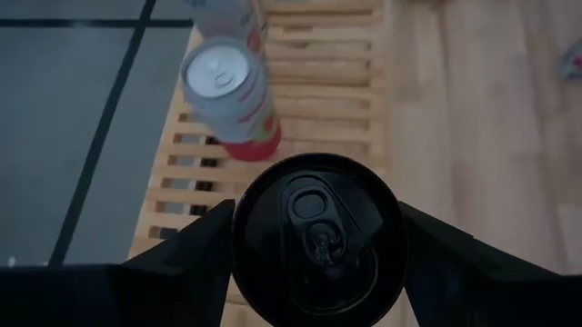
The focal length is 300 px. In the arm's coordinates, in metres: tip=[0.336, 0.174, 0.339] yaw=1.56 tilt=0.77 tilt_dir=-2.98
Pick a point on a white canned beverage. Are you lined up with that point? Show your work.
White canned beverage: pixel (231, 18)
Spot straight below the gripper: (320, 217)
Offset right in the picture ≈ -0.073 m
Offset up in the picture ≈ 0.186 m
Picture right, in the arm's axes = (cos(yaw), sin(yaw)) = (cos(1.56), sin(1.56)) = (0.011, 1.000)
Picture up, in the arm's axes = (-sin(yaw), cos(yaw)) = (-1.000, 0.011)
Move = offset right * picture right + offset up * picture up = -0.073 * (0.011, 1.000) + 0.186 * (-1.000, 0.011) = (-0.187, -0.071) m
Goal = tip + move = (0.336, 0.174) + (-0.187, -0.071) = (0.149, 0.103) m
Length of the move = sqrt((-0.187)^2 + (-0.071)^2) = 0.200 m
Lined up (within 0.02 m)? 0.200 >= 0.02, so no
